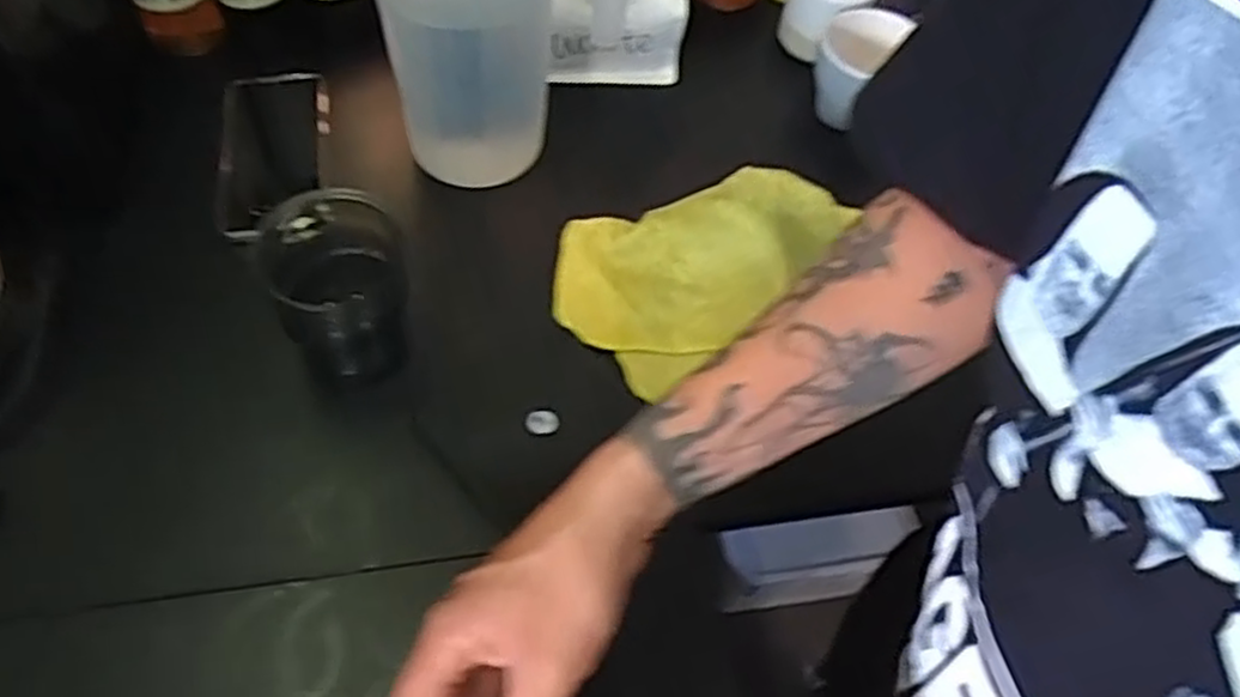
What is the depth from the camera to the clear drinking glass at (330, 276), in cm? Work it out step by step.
Opposite edges: (331, 188), (331, 388)
Physical span parallel to the image plane ≈ 12.6 cm
Span in pixels = 388 - 188 = 200 px
Focal length ≈ 870 px
Distance from the camera = focal length × physical span / span in pixels = 870 × 12.6 / 200 = 54.8 cm
